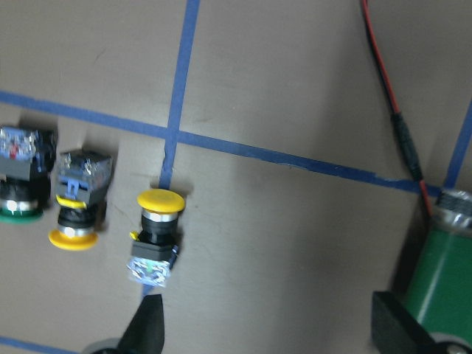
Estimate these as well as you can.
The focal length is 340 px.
Quick check: fingertips to the yellow button near 158,200, along the approach axis, how far? -> 11.8 centimetres
Estimate the sideways and vertical offset of the yellow button near 158,200 from the gripper's line of sight. -> left 7.8 centimetres, then up 2.6 centimetres
